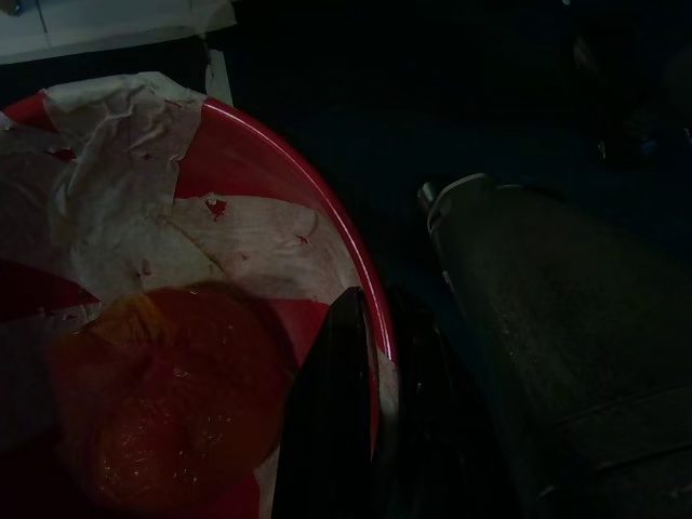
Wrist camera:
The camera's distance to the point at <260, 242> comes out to 5.5 inches.
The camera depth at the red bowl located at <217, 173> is 4.8 inches.
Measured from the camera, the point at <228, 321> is 5.9 inches away.
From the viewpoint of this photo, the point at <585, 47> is 24.3 inches away.
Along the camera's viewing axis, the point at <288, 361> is 6.1 inches out.
